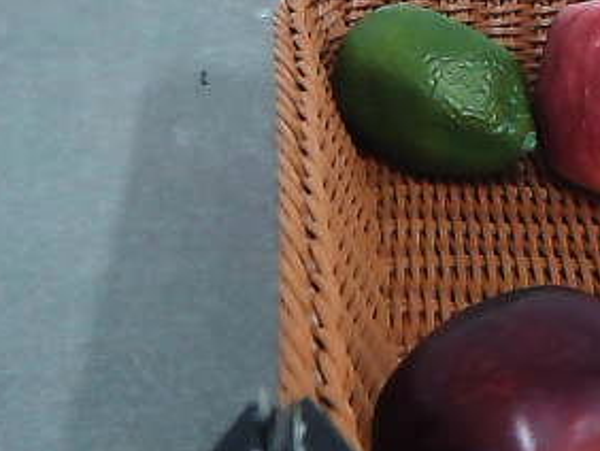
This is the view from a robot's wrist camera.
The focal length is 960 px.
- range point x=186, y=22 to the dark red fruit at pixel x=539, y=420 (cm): 37.4
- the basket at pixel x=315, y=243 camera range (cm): 24.5
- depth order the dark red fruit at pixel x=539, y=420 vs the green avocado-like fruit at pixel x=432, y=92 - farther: green avocado-like fruit
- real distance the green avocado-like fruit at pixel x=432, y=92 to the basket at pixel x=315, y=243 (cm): 12.2
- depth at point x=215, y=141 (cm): 41.5
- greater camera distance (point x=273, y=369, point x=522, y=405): point x=273, y=369
